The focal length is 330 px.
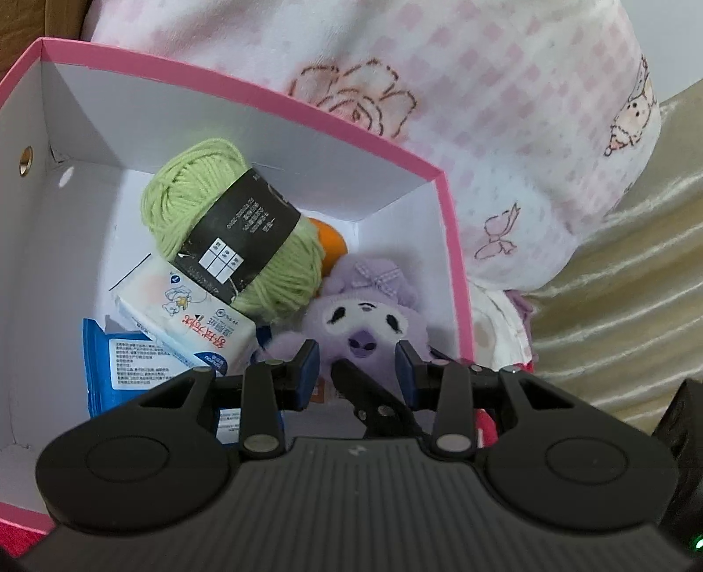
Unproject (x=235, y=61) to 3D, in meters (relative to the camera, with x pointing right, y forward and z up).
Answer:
(-0.066, 0.146, 0.117)

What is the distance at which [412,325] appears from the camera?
0.188m

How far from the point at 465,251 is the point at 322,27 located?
0.869ft

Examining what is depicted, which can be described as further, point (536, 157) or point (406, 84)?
point (536, 157)

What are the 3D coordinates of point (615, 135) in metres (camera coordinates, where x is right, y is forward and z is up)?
(0.316, 0.277, 0.165)

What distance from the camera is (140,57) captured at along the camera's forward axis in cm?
10.0

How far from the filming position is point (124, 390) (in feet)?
0.442

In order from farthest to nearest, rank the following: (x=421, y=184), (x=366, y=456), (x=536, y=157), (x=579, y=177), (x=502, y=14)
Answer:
(x=579, y=177) > (x=536, y=157) > (x=421, y=184) > (x=502, y=14) > (x=366, y=456)

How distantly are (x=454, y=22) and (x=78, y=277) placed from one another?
284mm

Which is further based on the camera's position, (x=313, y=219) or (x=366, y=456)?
(x=313, y=219)

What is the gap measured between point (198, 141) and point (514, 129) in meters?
0.248

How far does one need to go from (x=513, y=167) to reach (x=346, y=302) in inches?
8.55

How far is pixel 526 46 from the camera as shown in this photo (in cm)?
17.3

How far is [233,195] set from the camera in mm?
159

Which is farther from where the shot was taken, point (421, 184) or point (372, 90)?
point (421, 184)

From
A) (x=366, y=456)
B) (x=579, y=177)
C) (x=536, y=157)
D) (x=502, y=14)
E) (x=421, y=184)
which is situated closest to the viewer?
(x=366, y=456)

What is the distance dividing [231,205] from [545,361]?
0.785 metres

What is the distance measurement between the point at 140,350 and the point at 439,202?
221 millimetres

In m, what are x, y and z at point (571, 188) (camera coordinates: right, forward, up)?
(0.259, 0.321, 0.100)

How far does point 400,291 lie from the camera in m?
0.218

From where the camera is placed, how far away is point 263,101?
0.484 ft

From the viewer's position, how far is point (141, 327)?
0.151 m

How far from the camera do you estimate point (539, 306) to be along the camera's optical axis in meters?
0.745
